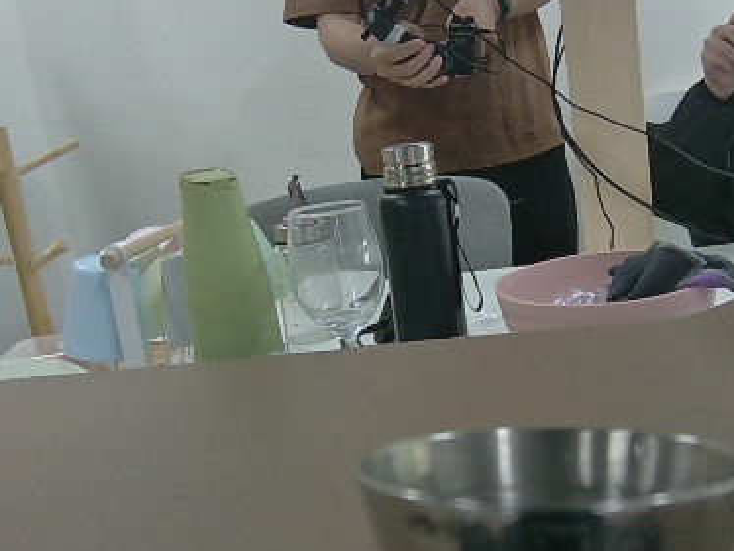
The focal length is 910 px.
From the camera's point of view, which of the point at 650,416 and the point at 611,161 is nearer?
the point at 650,416

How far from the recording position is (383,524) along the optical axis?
217 millimetres

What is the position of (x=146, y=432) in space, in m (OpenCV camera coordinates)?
(-0.130, 0.094, 0.559)

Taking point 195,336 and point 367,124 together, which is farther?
point 367,124

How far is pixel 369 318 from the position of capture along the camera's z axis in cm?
74.6

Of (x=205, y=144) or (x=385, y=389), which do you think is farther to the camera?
(x=205, y=144)

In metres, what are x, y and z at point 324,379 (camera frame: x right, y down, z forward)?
(-0.027, 0.068, 0.600)

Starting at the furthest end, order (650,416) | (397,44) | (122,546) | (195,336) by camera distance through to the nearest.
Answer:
(397,44) → (195,336) → (650,416) → (122,546)

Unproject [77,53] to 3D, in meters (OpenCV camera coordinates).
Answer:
(-0.791, -0.610, 2.639)

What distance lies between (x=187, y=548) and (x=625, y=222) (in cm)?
90.3

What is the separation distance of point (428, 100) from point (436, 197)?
82.0 centimetres

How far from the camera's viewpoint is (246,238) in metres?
0.731

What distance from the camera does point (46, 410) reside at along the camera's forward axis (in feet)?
2.064

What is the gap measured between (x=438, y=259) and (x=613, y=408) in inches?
15.15

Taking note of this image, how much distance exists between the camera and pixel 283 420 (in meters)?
0.539

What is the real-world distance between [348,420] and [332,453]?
0.149 feet

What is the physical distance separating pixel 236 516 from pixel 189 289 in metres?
0.336

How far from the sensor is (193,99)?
263.1 centimetres

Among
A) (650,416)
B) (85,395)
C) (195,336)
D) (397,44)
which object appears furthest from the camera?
(397,44)

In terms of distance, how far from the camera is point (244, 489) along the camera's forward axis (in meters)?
0.453

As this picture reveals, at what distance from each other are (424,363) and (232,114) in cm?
213.3

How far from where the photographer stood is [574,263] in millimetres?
873

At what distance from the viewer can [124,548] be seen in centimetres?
41.5
